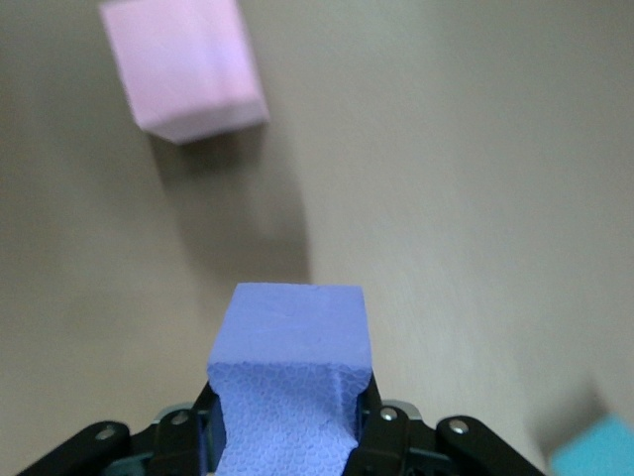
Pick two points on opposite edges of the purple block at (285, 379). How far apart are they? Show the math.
Actual size ≈ 5.3 cm
Edges: (210, 379), (369, 379)
Apparent size = 369 - 210 = 159 px
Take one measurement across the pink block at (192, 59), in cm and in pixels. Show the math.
Actual size ≈ 6.4 cm
Edges: (121, 79), (248, 45)
Apparent size = √((248 - 121)² + (79 - 45)²) = 131 px
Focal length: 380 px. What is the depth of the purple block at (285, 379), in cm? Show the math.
Depth = focal length · actual size / apparent size = 380 · 5.3 / 159 = 12.7 cm
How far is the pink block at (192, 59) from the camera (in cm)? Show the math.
Depth = focal length · actual size / apparent size = 380 · 6.4 / 131 = 18.6 cm
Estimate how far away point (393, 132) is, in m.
0.247
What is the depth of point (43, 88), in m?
0.241
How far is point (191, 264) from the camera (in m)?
0.256
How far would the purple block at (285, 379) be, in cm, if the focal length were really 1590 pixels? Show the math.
Depth = focal length · actual size / apparent size = 1590 · 5.3 / 159 = 53.0 cm
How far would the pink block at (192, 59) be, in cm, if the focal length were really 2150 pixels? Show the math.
Depth = focal length · actual size / apparent size = 2150 · 6.4 / 131 = 105.0 cm
